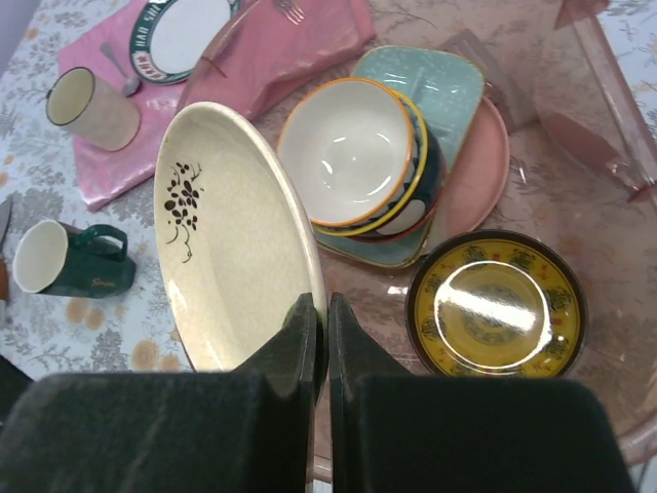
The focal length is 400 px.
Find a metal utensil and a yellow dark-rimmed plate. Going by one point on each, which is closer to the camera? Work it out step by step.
Metal utensil: pixel (133, 82), depth ~ 61.3 cm
Yellow dark-rimmed plate: pixel (496, 307), depth ~ 36.1 cm
Depths: 36.1 < 61.3
Answer: yellow dark-rimmed plate
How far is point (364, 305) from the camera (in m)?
0.418
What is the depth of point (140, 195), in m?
0.568
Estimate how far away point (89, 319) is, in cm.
54.7
